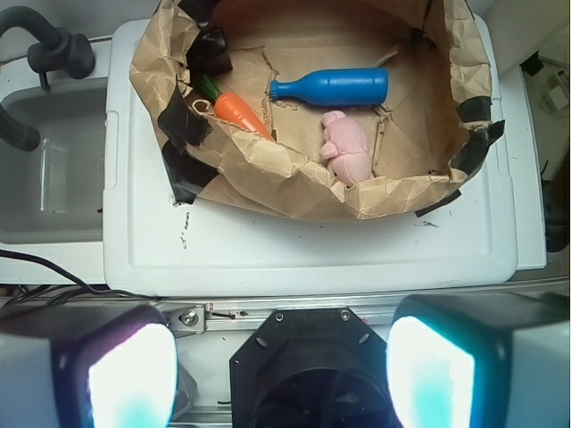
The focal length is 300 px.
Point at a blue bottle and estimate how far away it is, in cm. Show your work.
Location: (333, 86)
Edges: (269, 90), (388, 86)
Apparent size = sqrt((388 - 269)^2 + (90 - 86)^2) = 119 px
Physical size: about 11.4 cm
Depth = focal length * physical size / apparent size = 300 * 11.4 / 119 = 28.7 cm
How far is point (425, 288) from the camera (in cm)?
28.5
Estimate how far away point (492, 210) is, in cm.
28.6
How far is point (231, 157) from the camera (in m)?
0.194
